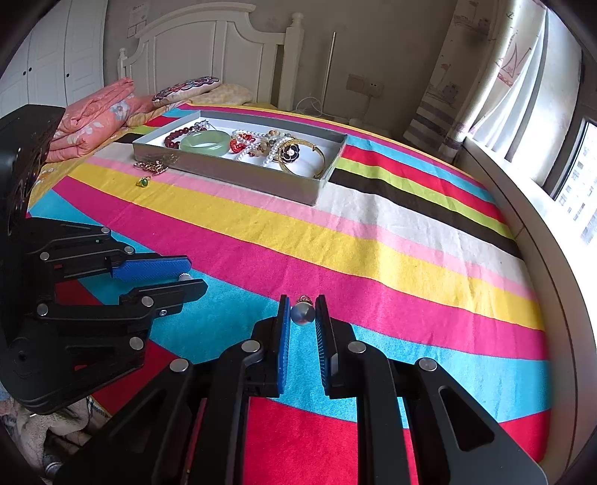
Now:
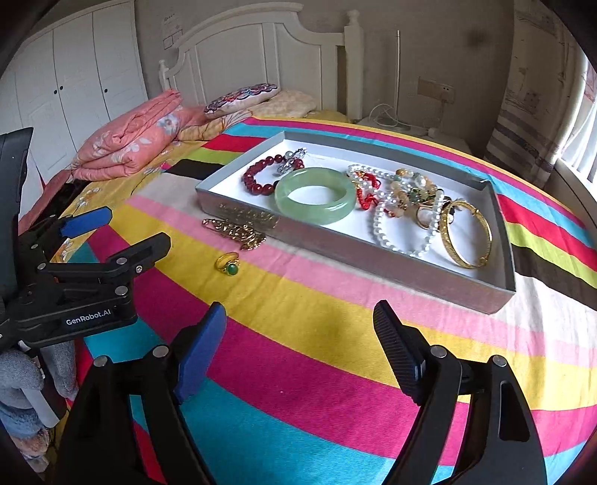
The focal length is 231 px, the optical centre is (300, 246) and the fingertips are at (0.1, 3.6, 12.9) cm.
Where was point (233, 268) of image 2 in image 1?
[145, 181]
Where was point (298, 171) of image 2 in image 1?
[198, 133]
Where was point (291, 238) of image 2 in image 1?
[182, 167]
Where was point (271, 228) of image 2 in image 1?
[172, 163]
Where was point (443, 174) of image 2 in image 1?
[308, 132]
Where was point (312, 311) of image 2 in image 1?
[183, 198]
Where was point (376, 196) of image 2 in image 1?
[245, 144]
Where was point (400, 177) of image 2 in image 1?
[270, 135]
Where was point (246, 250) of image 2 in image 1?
[156, 175]
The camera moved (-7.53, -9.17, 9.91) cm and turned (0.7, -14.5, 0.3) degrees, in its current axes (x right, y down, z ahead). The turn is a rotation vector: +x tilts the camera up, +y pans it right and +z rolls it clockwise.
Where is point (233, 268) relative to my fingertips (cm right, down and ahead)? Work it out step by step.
Same point in image 1: (145, 181)
Lens distortion: too large to triangulate
Estimated depth ≈ 17.0 cm
Right of the camera ≈ -5.1 cm
Down from the camera ≈ 1.6 cm
Offset = (right, down, depth) − fingertips = (-5.1, 1.6, 17.0) − (0.1, 3.6, 12.9) = (-5.2, -2.0, 4.1) cm
Is that point where the fingertips would close? no
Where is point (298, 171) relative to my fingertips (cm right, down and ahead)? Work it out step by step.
Same point in image 1: (198, 133)
Lens distortion: too large to triangulate
Estimated depth ≈ 23.1 cm
Right of the camera ≈ -0.2 cm
Down from the camera ≈ -7.8 cm
Offset = (right, down, depth) − fingertips = (-0.2, -7.8, 23.1) − (0.1, 3.6, 12.9) = (-0.3, -11.4, 10.2) cm
Is that point where the fingertips would close? no
